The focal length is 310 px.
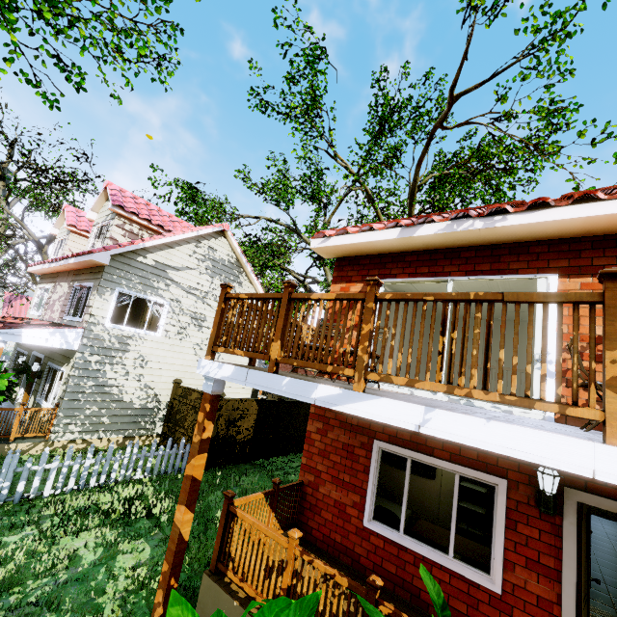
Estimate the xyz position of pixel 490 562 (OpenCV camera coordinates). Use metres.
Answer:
(2.72, 3.80, 4.61)

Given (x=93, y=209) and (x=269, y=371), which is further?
(x=93, y=209)

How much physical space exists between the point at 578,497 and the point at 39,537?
8.71m

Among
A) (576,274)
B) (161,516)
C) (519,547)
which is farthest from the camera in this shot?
(161,516)

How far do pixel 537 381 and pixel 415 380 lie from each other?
120 inches

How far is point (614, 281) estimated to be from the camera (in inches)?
78.4

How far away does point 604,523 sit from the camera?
979 centimetres

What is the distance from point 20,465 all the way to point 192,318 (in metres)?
6.76

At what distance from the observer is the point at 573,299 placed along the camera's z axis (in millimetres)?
2098

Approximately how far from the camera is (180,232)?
40.6 feet

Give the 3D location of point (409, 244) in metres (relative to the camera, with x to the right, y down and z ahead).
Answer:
(1.89, -1.20, 5.79)

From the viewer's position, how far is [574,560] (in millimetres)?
3746

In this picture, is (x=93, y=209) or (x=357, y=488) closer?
(x=357, y=488)

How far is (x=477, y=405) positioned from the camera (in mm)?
4719

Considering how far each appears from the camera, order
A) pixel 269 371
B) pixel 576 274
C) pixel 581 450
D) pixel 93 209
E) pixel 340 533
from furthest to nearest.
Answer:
pixel 93 209
pixel 340 533
pixel 576 274
pixel 269 371
pixel 581 450

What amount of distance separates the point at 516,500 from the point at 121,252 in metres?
12.2

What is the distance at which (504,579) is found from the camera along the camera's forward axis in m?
4.09

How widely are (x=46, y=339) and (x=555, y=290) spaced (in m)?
12.6

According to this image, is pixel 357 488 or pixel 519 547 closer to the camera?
pixel 519 547

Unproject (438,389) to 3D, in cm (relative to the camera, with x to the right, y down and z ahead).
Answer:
(103, 65, 244)

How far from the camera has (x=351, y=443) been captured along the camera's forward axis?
5777 millimetres

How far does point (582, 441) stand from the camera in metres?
1.85

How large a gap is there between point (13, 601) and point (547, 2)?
55.4 ft
